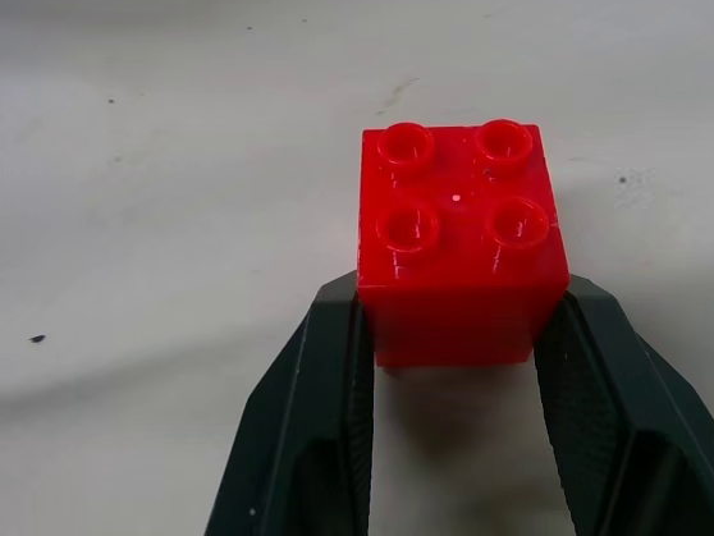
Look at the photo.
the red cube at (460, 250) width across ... 1.2in.
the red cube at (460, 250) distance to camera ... 3.0in.
